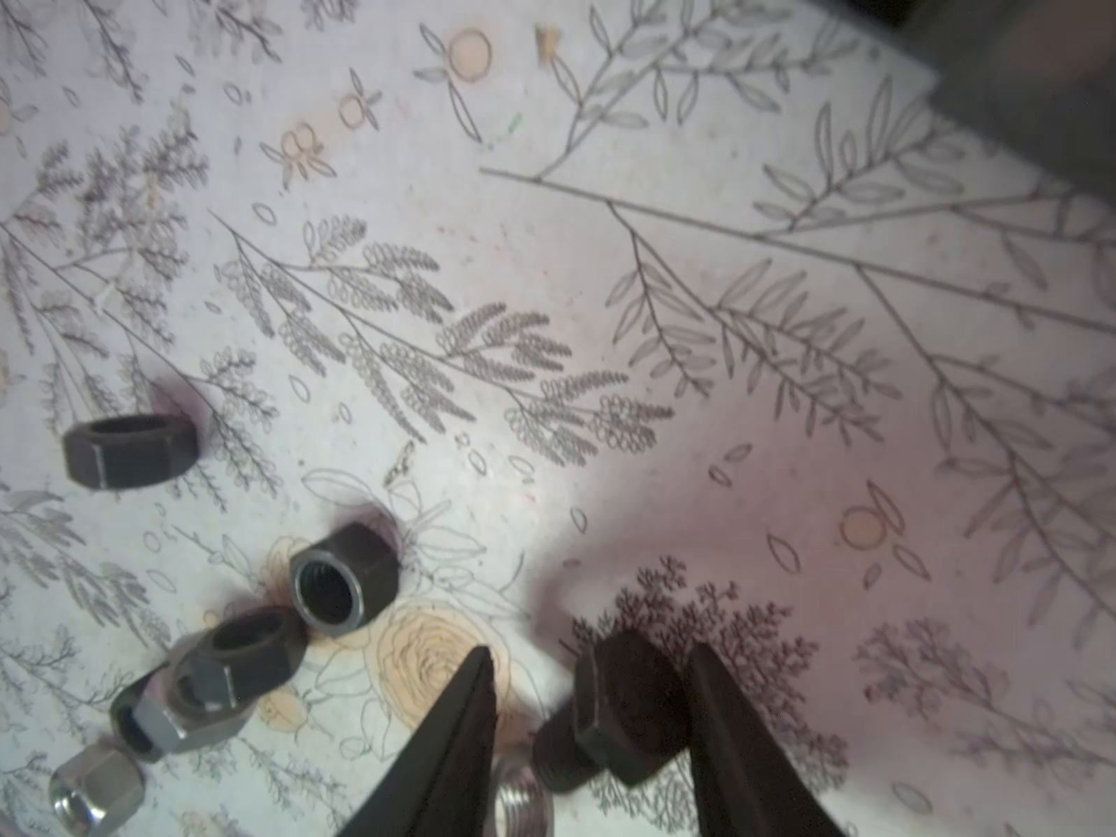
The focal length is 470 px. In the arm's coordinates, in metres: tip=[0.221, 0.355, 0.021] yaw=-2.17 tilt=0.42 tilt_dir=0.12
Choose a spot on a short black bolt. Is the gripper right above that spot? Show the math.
Short black bolt: at (624, 713)
Where the gripper would land: (585, 676)
Error right in the picture: about 0.009 m
Error up in the picture: about -0.002 m
Picture right, in the arm's axes = (cos(yaw), sin(yaw)) = (cos(-2.17), sin(-2.17)) = (-0.564, -0.826)
Picture up, in the arm's axes = (-sin(yaw), cos(yaw)) = (0.826, -0.564)
Move = error right * picture right + error up * picture up = 0.009 * (-0.564, -0.826) + (-0.002) * (0.826, -0.564) = (-0.007, -0.006) m
Goal = tip + move = (0.221, 0.355) + (-0.007, -0.006) = (0.214, 0.349) m
Length of the move = sqrt((-0.007)^2 + (-0.006)^2) = 0.009 m
Lined up (within 0.02 m)? 0.009 < 0.02, so yes
